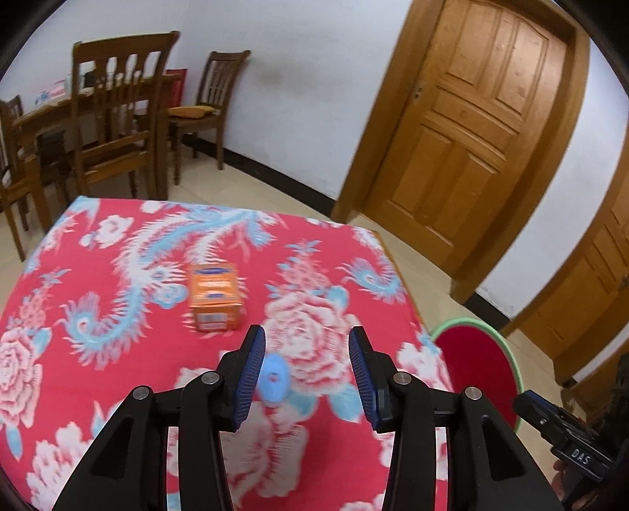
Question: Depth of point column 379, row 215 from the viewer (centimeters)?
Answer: 155.8cm

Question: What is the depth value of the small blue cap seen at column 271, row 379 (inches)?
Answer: 7.6in

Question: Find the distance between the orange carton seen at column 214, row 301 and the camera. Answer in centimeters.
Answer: 18.5cm

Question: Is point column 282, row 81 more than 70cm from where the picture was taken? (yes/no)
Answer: yes

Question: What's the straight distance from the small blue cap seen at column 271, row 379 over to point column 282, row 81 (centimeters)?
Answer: 158.4cm

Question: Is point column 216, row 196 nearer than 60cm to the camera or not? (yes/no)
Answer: no

